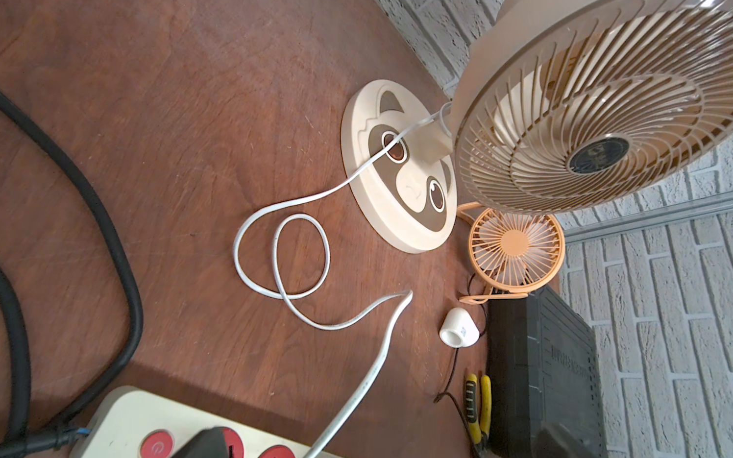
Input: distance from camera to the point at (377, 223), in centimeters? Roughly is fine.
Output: 37
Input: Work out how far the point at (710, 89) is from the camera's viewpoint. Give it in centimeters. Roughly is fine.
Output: 23
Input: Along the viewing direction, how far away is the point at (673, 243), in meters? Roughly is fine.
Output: 0.72
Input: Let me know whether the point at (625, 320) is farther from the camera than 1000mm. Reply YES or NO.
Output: NO
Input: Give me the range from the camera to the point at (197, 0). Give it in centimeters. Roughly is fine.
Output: 29
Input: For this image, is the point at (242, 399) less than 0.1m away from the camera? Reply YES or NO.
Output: NO
